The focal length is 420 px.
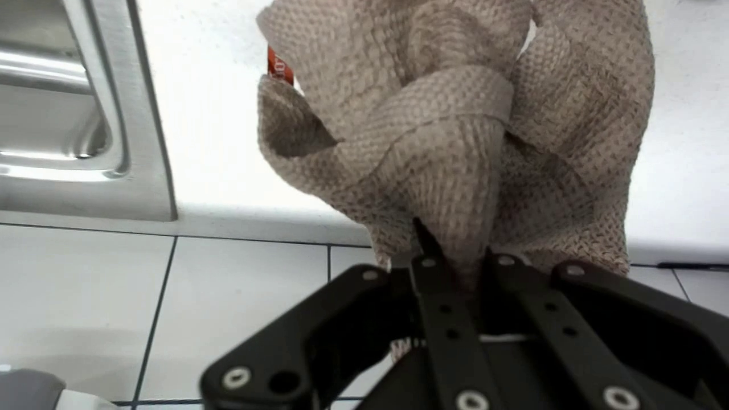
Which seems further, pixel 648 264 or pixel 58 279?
pixel 648 264

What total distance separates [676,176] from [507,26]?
1.509 ft

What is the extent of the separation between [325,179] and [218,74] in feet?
0.860

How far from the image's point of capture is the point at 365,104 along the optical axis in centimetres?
14.2

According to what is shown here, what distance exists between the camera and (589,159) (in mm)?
144

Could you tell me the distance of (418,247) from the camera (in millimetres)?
148

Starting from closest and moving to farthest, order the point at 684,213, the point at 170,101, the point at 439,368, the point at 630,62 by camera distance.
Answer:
the point at 439,368 → the point at 630,62 → the point at 170,101 → the point at 684,213

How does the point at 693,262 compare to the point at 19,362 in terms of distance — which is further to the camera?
the point at 693,262

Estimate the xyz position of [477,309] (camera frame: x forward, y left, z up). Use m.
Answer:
(0.134, -0.035, -0.033)

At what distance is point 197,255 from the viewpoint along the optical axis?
1.740ft

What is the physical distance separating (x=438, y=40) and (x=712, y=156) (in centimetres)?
47.5

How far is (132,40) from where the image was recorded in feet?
1.080

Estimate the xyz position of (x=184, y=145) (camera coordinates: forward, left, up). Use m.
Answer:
(0.418, 0.184, 0.062)

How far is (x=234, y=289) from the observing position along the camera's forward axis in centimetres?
51.2

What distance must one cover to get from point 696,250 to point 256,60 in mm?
681

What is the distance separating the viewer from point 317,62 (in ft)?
0.476

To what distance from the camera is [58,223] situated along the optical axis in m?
0.513

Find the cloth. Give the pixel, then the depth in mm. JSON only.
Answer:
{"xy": [444, 130], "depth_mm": 123}
